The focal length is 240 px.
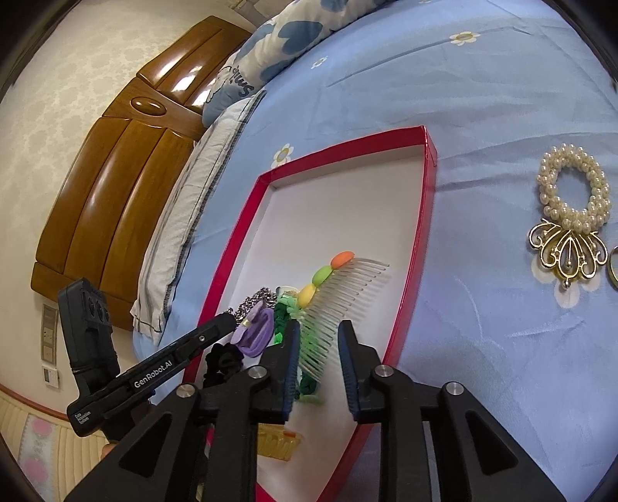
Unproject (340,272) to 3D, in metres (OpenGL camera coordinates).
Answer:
(0.018, -0.005, -0.161)

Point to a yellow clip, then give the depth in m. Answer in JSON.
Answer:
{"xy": [278, 443], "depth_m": 0.124}

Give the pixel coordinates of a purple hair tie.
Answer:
(254,329)

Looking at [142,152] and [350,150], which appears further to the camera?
[142,152]

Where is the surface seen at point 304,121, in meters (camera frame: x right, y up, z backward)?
(-0.016, 0.217, -0.313)

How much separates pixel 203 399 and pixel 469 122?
0.767ft

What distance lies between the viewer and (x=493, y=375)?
0.081 m

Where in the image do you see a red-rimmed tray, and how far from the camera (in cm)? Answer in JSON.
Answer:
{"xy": [426, 201], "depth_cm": 12.3}

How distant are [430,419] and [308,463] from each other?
0.360 feet

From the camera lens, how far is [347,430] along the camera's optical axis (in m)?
0.118

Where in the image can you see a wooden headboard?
[115,185]

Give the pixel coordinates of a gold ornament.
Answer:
(571,216)

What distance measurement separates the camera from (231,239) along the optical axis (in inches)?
10.36

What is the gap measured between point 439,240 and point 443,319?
0.048 m

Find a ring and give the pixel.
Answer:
(614,266)

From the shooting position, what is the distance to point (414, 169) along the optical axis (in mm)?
158

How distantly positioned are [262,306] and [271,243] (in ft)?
0.234

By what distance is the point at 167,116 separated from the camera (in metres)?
0.738

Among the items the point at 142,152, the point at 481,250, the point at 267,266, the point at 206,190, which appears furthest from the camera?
the point at 142,152

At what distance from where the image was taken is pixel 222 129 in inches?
21.75

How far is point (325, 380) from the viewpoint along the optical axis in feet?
0.467

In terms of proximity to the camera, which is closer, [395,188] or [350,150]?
[395,188]

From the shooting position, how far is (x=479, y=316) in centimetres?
9.8
